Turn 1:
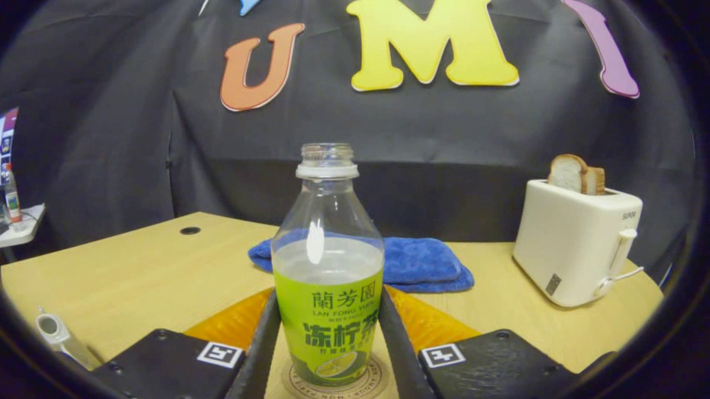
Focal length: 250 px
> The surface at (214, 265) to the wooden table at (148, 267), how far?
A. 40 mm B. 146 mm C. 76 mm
B.
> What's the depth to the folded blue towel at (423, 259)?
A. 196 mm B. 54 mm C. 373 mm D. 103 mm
C.
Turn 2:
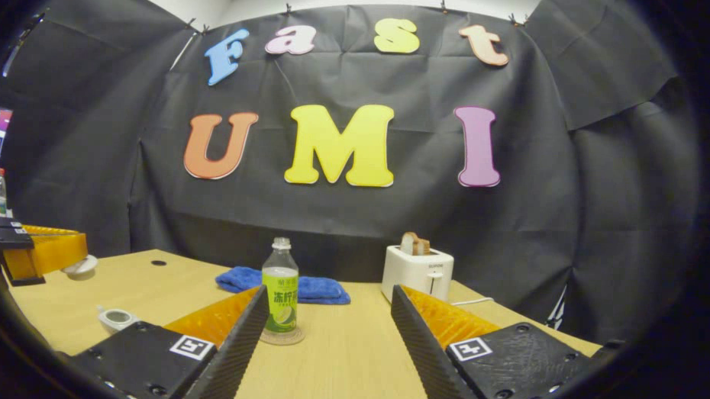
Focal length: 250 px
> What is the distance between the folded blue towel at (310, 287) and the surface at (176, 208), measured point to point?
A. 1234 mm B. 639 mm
B.
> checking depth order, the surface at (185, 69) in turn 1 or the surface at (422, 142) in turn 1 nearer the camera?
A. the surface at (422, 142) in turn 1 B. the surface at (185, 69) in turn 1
A.
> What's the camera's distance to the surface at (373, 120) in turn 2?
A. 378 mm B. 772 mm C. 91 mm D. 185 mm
B.
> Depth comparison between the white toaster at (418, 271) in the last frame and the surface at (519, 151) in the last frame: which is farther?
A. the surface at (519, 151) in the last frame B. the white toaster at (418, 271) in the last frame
A.
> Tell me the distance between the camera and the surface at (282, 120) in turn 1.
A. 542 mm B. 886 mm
A.
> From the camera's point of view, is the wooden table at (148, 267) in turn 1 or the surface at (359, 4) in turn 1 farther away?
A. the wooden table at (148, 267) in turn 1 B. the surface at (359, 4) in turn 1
B.
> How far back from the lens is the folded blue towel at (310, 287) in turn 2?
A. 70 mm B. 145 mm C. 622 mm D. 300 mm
C.
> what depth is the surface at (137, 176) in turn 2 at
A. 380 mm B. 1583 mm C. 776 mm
C.
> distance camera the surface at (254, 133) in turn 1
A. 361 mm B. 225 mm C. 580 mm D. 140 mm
C.
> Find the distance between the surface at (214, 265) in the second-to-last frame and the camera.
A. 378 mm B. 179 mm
A.
